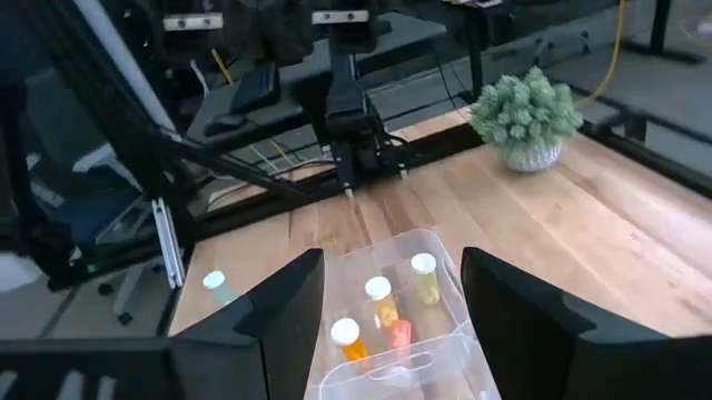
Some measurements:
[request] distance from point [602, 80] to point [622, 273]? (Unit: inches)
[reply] Estimated: 106.1 in.
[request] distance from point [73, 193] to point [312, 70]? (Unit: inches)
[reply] Estimated: 70.5 in.
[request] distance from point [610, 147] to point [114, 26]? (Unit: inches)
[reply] Estimated: 139.1 in.
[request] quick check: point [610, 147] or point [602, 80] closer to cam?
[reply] Point [610, 147].
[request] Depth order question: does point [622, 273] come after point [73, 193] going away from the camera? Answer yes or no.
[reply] No.
